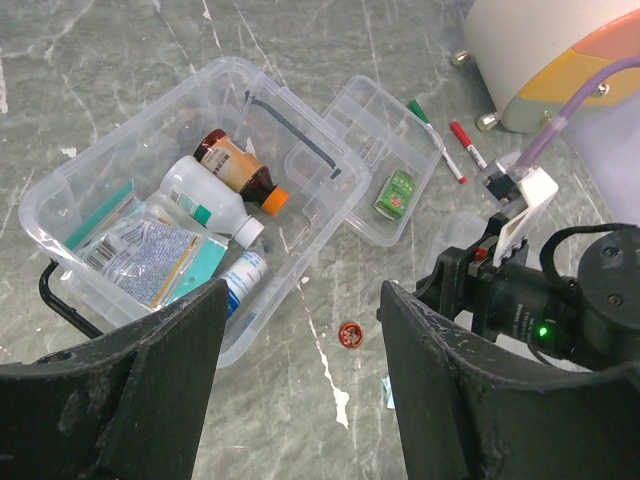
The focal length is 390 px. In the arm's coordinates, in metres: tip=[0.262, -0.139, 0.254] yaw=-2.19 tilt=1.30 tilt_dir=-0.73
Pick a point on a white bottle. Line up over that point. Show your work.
White bottle: pixel (190, 184)
Going straight down, the gripper lands at: (251, 340)
Error right in the picture ≈ -0.052 m
Error up in the picture ≈ 0.150 m
Picture right, in the arm's axes = (cos(yaw), sin(yaw)) = (cos(-2.19), sin(-2.19)) = (-0.580, -0.814)
Picture up, in the arm's axes = (-sin(yaw), cos(yaw)) = (0.814, -0.580)
Move = error right × picture right + error up × picture up = -0.052 × (-0.580, -0.814) + 0.150 × (0.814, -0.580) = (0.152, -0.045) m
Goal = tip + move = (0.262, -0.139) + (0.152, -0.045) = (0.414, -0.184) m
Length of the move = √(0.152² + (-0.045)²) = 0.159 m
Lined up before moving (within 0.02 m)? 0.159 ≥ 0.02, so no
